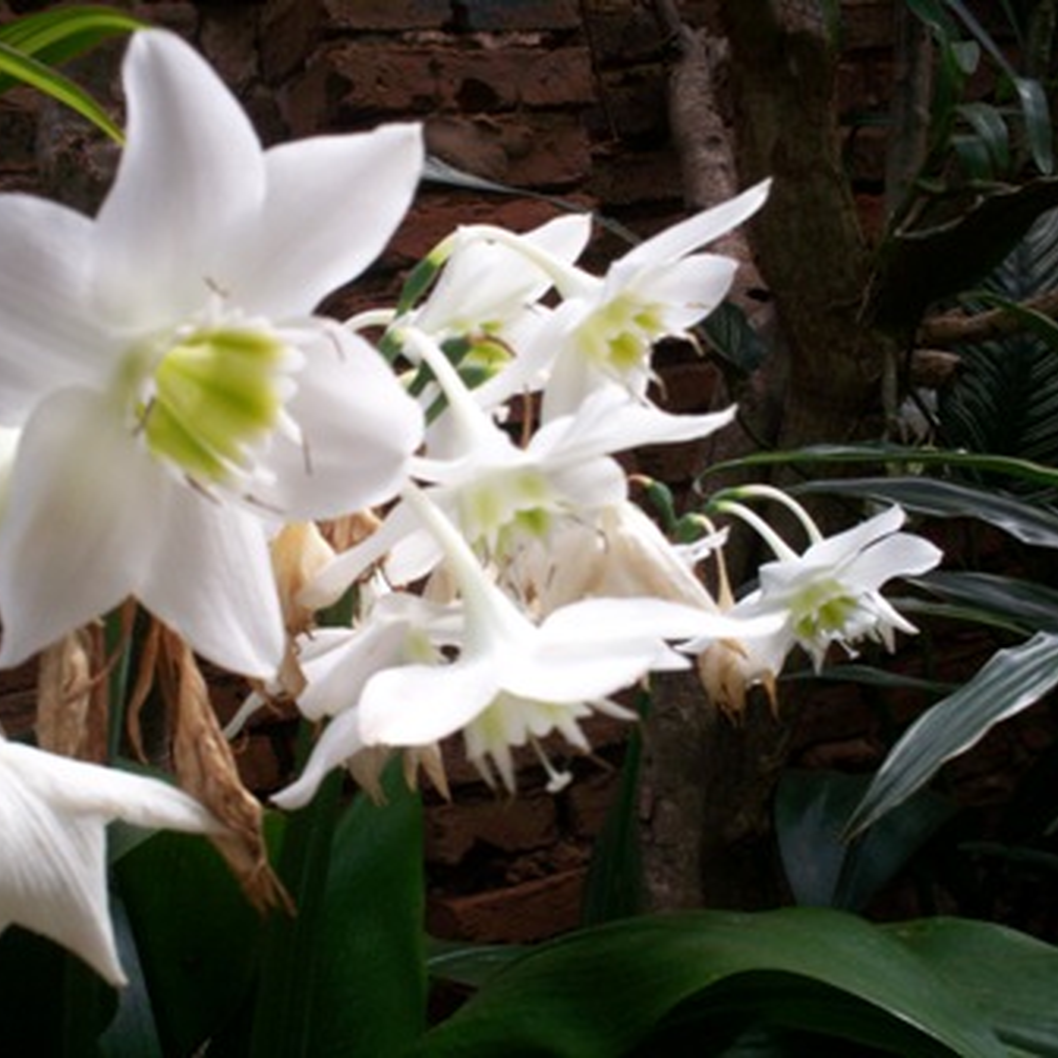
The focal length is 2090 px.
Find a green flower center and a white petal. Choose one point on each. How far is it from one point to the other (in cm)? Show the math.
Green flower center: pixel (215, 401), depth ≈ 29.7 cm
White petal: pixel (174, 187), depth ≈ 28.4 cm
Offset across the image ≈ 2.9 cm
Depth offset = 29.7 − 28.4 = 1.3 cm
Straight-line distance = √(offset across the image² + depth offset²) = √(2.9² + 1.3²) = 3.2 cm
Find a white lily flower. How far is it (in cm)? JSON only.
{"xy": [162, 360], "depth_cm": 29.5}
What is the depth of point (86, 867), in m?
0.29
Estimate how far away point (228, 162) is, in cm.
28.5
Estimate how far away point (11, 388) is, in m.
0.28
